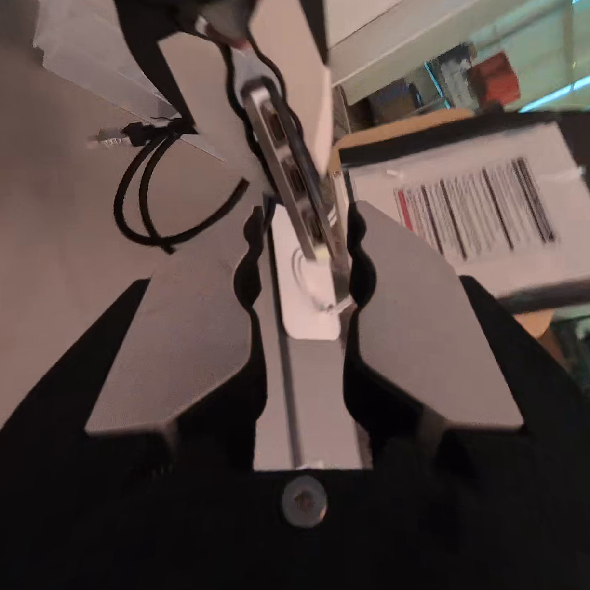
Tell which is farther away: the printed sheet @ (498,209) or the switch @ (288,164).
printed sheet
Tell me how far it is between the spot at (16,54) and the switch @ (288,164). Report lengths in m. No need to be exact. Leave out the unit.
0.36
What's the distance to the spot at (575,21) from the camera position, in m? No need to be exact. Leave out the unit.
3.41
